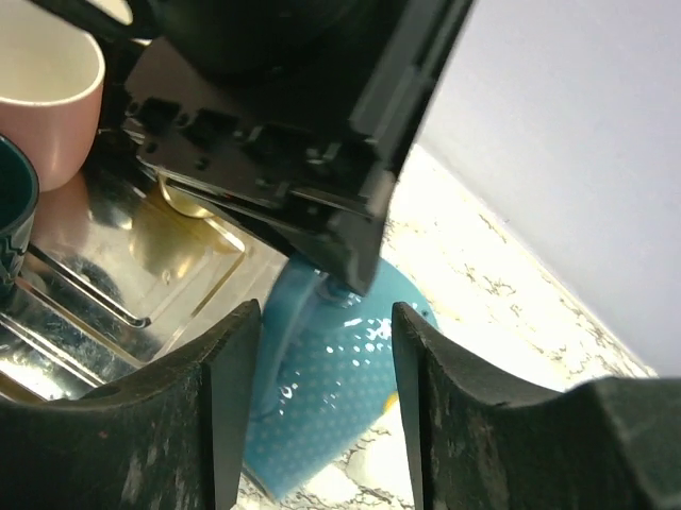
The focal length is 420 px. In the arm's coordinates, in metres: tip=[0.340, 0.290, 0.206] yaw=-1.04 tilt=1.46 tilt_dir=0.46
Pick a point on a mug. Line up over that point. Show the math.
Mug: pixel (341, 393)
Going straight down, the gripper lands at: (314, 323)
Error right in the picture ≈ 0.017 m
Error up in the picture ≈ -0.022 m
Picture right, in the arm's axes = (cos(yaw), sin(yaw)) = (cos(-1.04), sin(-1.04)) = (0.506, -0.862)
Picture up, in the arm's axes = (-sin(yaw), cos(yaw)) = (0.862, 0.506)
Move = error right · picture right + error up · picture up = 0.017 · (0.506, -0.862) + (-0.022) · (0.862, 0.506) = (-0.010, -0.026) m
New position = tip + move = (0.340, 0.290) + (-0.010, -0.026) = (0.330, 0.264) m
Distance to move = √((-0.010)² + (-0.026)²) = 0.028 m
Lined up already (within 0.02 m)? 0.028 ≥ 0.02, so no
